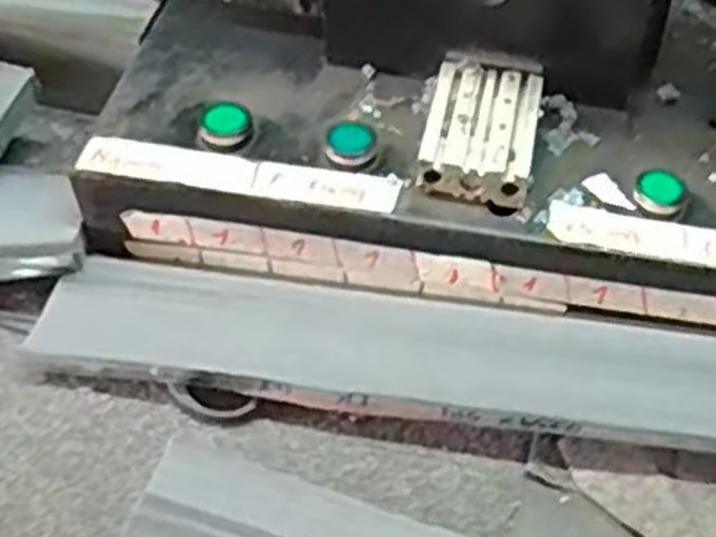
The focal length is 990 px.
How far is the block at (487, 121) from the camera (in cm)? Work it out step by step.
Opposite edges: (496, 53), (466, 202)
Real size ≈ 8.4 cm
Size in pixels = √((496 − 466)² + (202 − 53)²) = 152 px
Distance from the camera = focal length × real size ÷ size in pixels = 990 × 8.4 ÷ 152 = 54.7 cm
